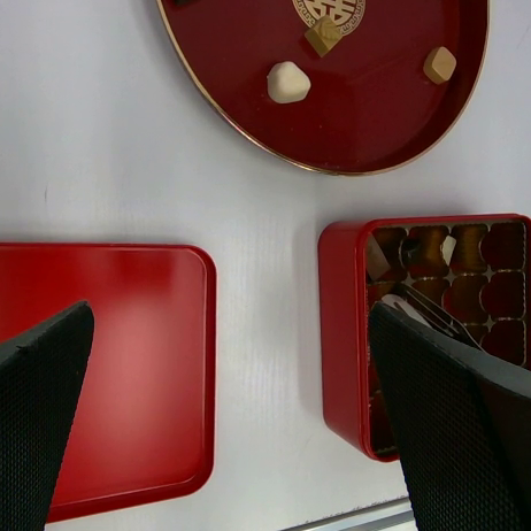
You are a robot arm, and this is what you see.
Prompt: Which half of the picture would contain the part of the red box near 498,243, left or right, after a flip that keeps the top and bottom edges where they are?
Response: left

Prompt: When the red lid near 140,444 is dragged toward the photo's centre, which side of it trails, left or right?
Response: left

